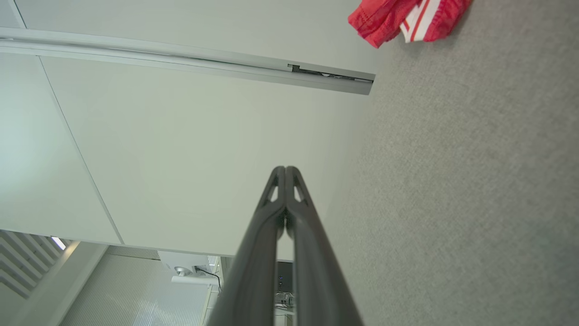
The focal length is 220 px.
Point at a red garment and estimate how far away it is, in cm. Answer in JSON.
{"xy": [427, 18], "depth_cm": 18.8}
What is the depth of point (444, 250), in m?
0.178
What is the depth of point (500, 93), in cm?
14.6
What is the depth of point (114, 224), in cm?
107.6
